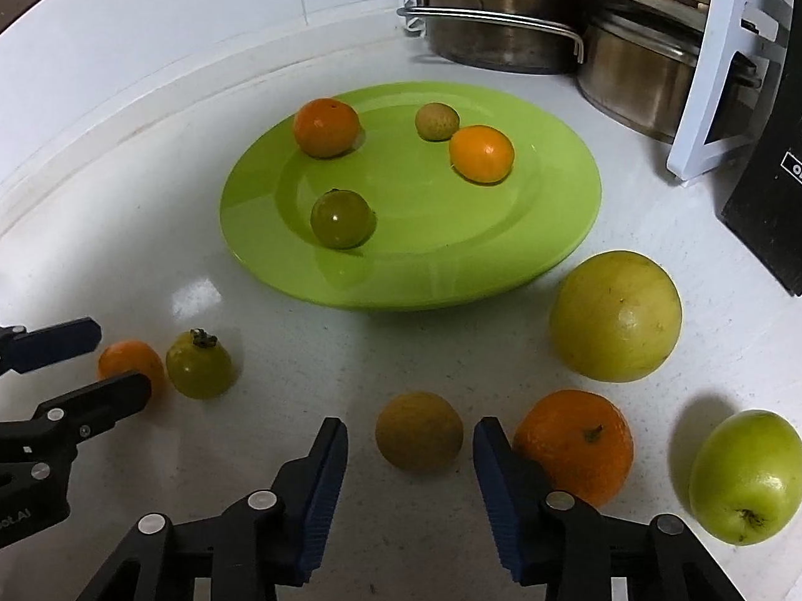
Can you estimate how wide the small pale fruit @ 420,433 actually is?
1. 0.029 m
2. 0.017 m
1. 0.029 m
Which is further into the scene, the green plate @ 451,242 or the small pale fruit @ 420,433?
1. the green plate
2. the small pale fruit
1. the green plate
